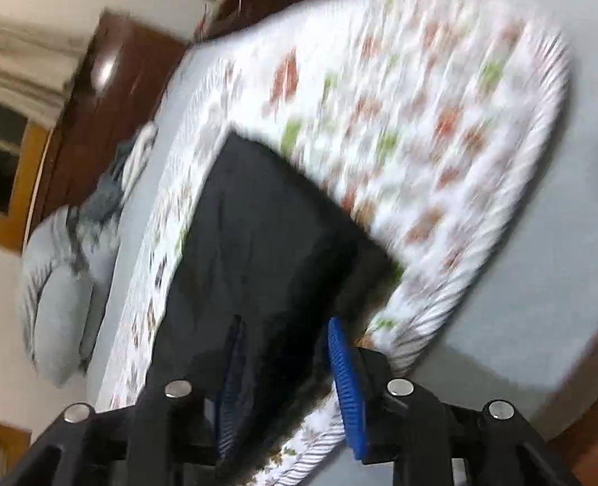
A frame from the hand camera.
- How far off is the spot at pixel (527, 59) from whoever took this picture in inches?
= 4
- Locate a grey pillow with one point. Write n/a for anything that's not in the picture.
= (59, 302)
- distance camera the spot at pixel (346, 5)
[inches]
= 10
